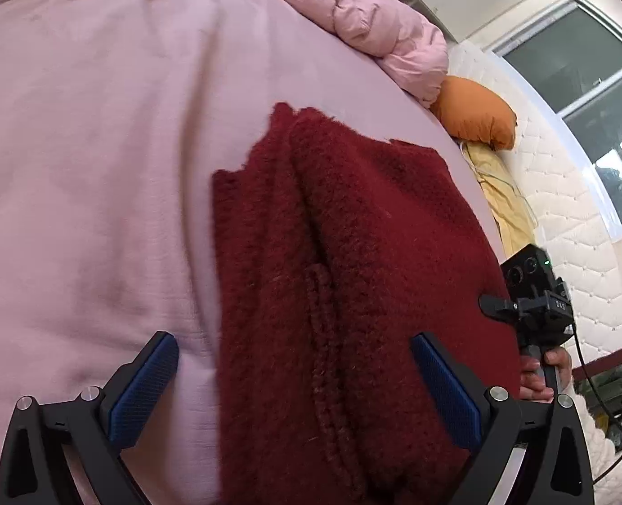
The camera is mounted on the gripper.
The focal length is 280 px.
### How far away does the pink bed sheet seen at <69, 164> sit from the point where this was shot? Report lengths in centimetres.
About 9.1 centimetres.

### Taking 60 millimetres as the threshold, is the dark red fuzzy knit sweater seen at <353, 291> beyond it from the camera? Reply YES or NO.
YES.

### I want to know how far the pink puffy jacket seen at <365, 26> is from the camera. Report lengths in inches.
About 21.5 inches.

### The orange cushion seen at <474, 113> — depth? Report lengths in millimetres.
About 752 millimetres.

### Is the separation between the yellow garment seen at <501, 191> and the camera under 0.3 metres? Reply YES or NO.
NO.

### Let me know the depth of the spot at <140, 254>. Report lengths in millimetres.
About 101 millimetres.

